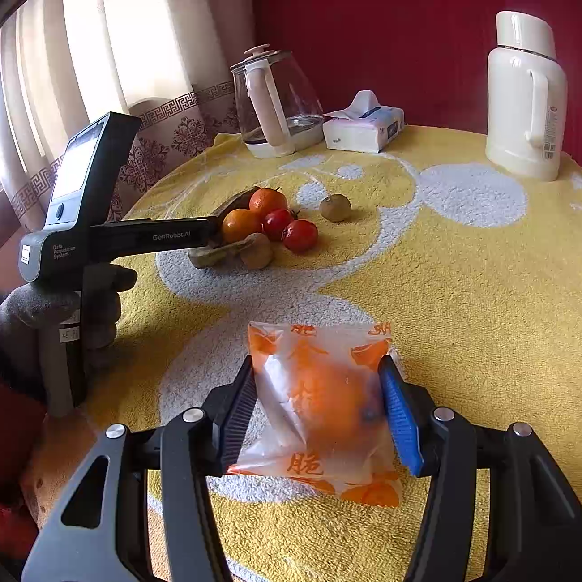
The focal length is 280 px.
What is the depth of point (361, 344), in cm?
11.0
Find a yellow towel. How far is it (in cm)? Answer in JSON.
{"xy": [474, 259], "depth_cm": 18.5}
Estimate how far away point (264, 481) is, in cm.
11.0
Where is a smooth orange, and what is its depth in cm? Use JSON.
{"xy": [241, 223], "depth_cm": 22.7}
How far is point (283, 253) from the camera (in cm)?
23.2
